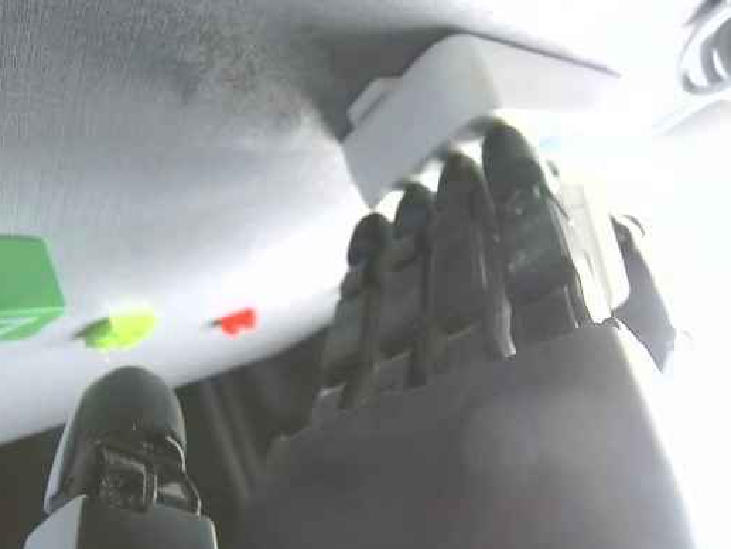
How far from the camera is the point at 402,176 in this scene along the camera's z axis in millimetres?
179

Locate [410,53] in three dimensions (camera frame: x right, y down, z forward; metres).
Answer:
(0.016, -0.076, 0.167)

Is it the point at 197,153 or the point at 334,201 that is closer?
the point at 197,153

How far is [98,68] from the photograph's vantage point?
0.116m

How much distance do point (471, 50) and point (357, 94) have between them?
42 millimetres

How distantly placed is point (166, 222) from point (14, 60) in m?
0.105

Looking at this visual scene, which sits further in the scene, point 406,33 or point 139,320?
point 139,320

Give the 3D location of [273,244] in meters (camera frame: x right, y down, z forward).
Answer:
(-0.057, -0.019, 0.293)

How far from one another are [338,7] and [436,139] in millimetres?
52

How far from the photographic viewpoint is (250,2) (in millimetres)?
119

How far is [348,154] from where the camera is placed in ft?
0.660

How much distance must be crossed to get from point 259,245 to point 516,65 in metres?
0.171

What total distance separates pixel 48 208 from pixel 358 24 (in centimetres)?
11.7

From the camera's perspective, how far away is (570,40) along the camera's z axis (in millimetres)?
207

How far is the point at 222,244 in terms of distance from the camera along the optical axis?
256 millimetres

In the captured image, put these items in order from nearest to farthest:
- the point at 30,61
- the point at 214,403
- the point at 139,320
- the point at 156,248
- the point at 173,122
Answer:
the point at 30,61
the point at 173,122
the point at 156,248
the point at 139,320
the point at 214,403

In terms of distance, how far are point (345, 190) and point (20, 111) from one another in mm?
163

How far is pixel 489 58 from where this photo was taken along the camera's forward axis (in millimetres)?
168

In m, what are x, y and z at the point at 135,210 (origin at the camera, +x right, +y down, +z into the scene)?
(-0.090, -0.025, 0.184)

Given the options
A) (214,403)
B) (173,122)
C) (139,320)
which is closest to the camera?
(173,122)

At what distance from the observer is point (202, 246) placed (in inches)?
9.77

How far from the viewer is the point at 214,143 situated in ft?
0.545
